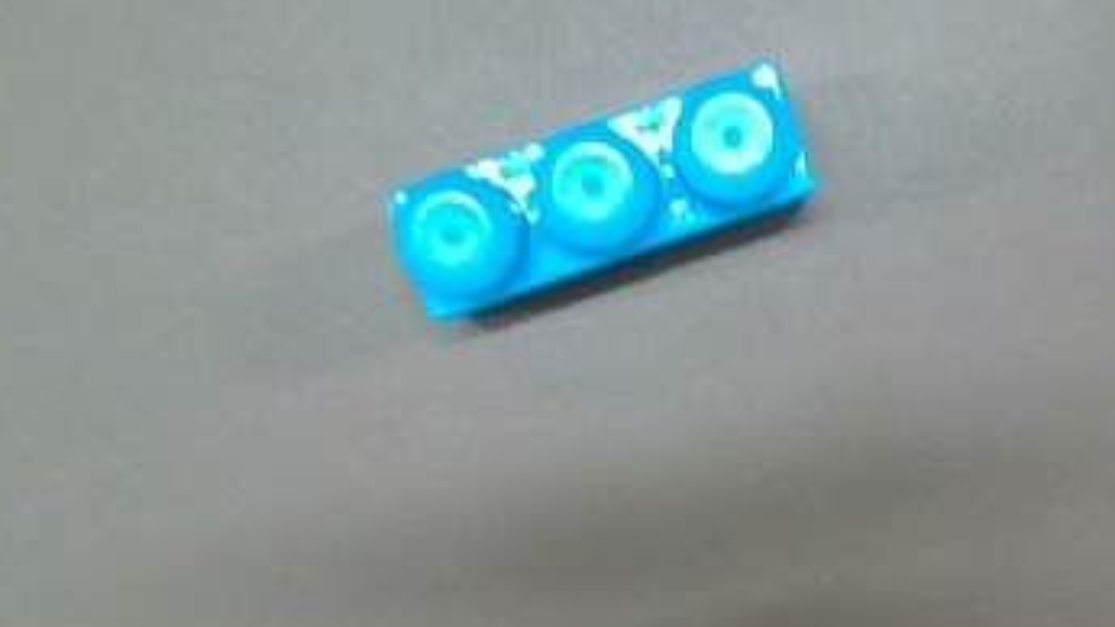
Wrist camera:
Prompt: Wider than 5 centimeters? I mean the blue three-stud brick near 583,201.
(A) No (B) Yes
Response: A

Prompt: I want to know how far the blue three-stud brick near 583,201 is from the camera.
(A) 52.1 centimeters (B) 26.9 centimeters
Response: B

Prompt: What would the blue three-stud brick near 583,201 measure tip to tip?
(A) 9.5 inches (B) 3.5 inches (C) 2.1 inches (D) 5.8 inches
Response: B

